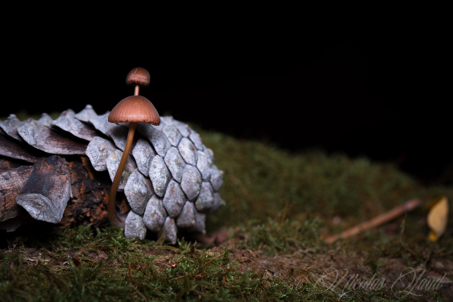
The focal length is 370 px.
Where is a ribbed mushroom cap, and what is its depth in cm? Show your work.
Pixel: (134, 111)
Edges: (111, 110), (158, 114)
Span in the image = √((158 − 111)² + (114 − 110)²) = 47 px
Actual span ≈ 1.6 cm
Distance from the camera = focal length × actual span / span in the image = 370 × 1.6 / 47 = 12.6 cm
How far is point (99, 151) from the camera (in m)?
0.14
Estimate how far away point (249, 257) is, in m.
0.15
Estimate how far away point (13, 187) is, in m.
0.12
